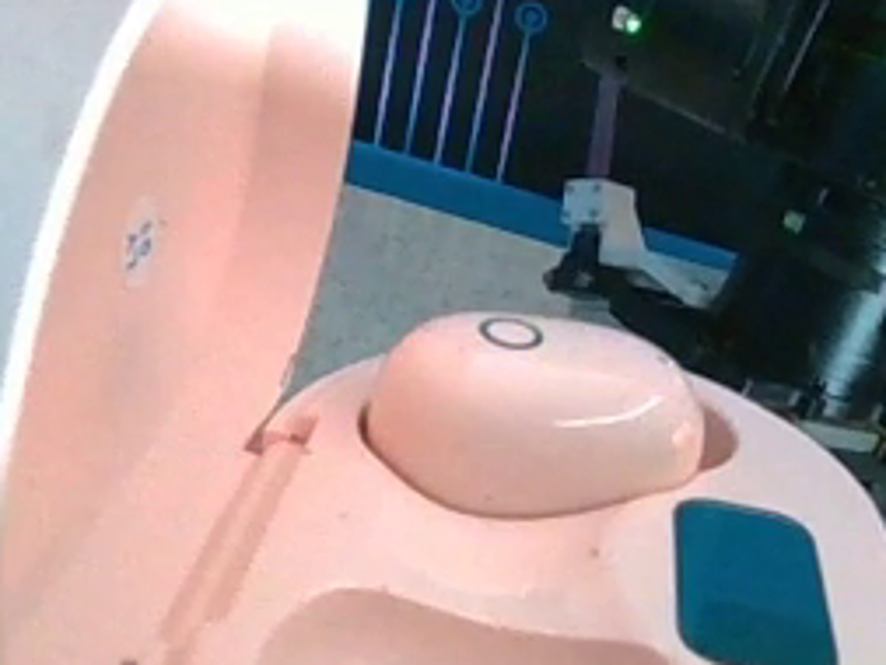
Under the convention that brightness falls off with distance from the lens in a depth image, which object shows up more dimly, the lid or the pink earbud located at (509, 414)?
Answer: The pink earbud.
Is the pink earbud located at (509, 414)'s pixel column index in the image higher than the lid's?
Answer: Yes.
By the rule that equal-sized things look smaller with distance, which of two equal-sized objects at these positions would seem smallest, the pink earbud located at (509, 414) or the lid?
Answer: The pink earbud.
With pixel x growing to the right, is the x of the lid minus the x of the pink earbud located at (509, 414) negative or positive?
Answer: Negative.
